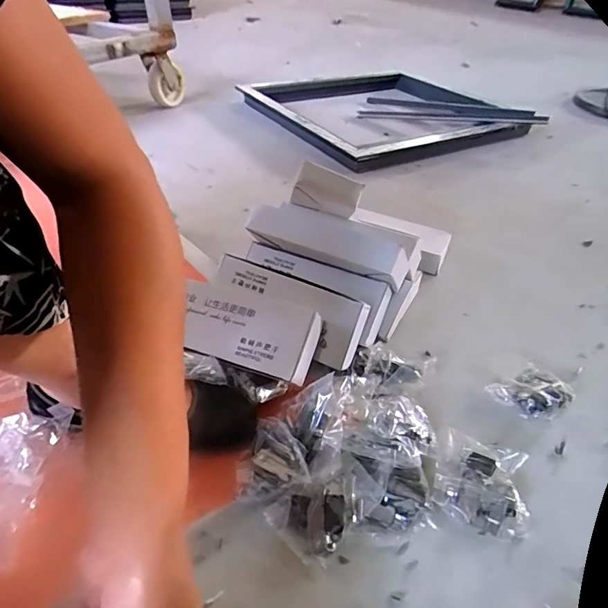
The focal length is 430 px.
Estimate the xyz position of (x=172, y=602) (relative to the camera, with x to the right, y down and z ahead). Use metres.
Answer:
(-0.067, 0.152, 0.219)

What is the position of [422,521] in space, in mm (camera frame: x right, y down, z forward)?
(118, 217, 427)

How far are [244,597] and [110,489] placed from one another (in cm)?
22.7

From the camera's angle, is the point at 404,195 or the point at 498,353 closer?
the point at 498,353

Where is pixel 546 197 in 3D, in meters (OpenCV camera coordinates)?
(0.612, -0.270, 1.082)

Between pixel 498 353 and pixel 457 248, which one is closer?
pixel 498 353

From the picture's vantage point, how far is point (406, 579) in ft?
1.303

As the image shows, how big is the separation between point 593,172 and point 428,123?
487 millimetres

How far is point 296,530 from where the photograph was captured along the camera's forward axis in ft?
1.388

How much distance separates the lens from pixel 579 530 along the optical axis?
0.440 metres

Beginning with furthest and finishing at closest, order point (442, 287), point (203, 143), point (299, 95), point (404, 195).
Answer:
point (299, 95) → point (203, 143) → point (404, 195) → point (442, 287)

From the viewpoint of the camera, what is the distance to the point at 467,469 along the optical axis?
471mm

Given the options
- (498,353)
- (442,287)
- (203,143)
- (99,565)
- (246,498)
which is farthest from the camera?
(203,143)

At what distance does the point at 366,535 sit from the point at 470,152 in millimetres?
1116

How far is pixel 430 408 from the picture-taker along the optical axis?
55.1 cm

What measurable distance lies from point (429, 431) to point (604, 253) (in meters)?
0.623

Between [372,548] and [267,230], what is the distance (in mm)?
398

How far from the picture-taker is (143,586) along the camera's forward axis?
21.4 centimetres

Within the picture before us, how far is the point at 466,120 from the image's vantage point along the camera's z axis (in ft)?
4.221

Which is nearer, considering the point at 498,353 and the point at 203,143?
the point at 498,353

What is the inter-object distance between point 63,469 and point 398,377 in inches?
15.53

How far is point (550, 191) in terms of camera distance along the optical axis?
108.9 cm

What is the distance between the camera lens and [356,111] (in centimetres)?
151.3
